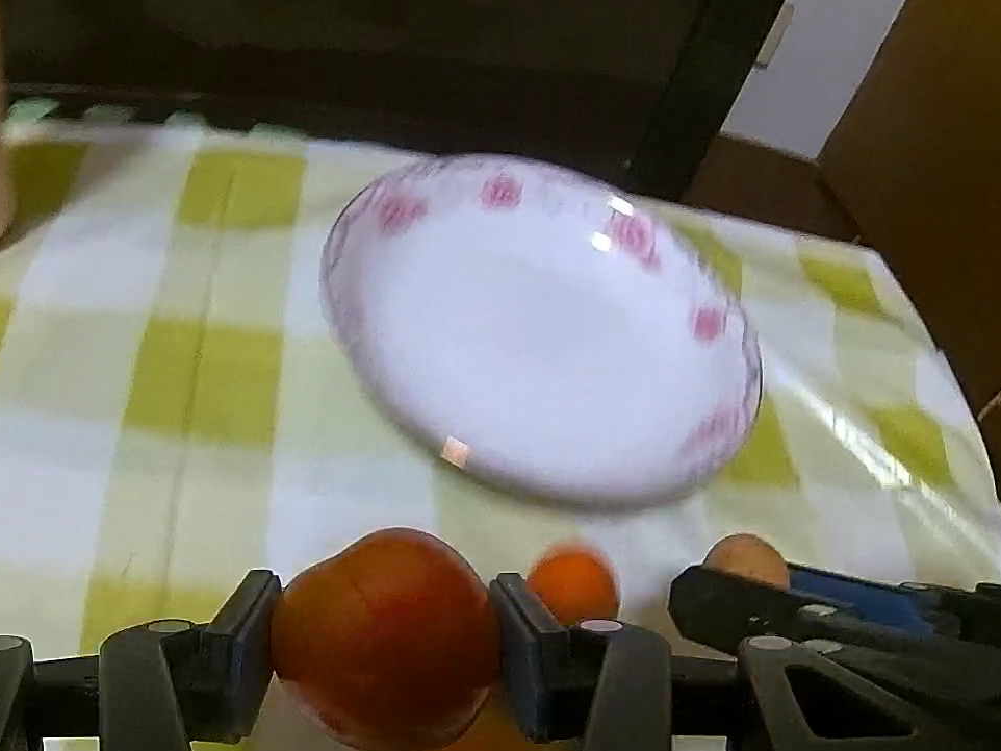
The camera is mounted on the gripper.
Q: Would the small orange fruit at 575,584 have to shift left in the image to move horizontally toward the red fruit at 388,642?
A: yes
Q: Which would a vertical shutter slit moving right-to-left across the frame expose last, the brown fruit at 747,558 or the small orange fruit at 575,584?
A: the small orange fruit
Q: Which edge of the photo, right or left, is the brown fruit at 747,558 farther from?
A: left
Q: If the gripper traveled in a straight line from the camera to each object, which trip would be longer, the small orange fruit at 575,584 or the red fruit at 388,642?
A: the small orange fruit
